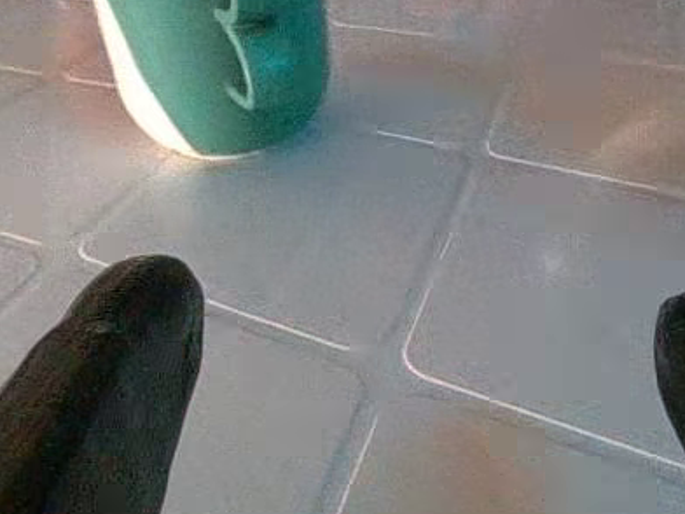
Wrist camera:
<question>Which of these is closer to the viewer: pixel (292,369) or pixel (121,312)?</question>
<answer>pixel (121,312)</answer>
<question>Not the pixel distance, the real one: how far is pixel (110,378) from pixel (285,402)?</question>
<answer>9.1 centimeters</answer>
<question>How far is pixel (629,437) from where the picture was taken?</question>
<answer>14.3 centimeters</answer>
